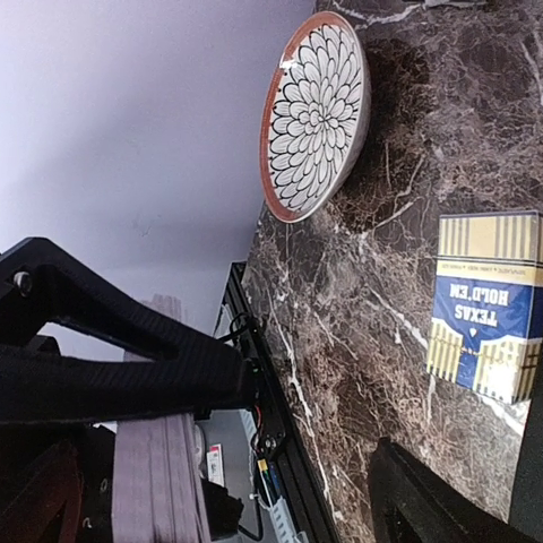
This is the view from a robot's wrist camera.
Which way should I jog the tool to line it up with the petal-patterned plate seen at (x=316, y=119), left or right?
right
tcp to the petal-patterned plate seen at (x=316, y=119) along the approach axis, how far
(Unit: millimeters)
329
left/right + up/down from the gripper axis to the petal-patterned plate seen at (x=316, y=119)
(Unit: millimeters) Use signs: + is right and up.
91, 70
